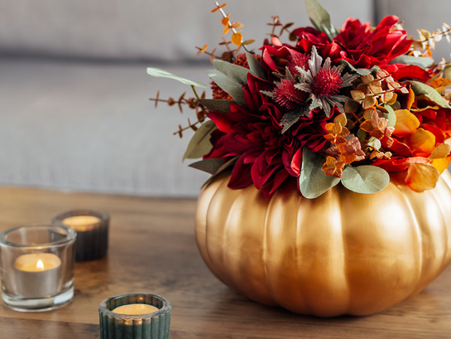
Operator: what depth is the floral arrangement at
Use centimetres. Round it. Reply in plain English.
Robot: 69cm or so.
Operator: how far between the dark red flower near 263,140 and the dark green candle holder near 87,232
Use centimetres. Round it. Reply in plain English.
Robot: Best guess: 23cm.
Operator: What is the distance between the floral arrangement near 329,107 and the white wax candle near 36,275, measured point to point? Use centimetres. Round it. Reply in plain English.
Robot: ~28cm
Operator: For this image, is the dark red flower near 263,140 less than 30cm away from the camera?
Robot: No
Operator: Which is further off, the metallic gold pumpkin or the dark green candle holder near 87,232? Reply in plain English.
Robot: The farther one is the dark green candle holder.
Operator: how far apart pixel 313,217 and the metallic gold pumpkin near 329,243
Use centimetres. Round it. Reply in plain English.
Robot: Approximately 2cm.
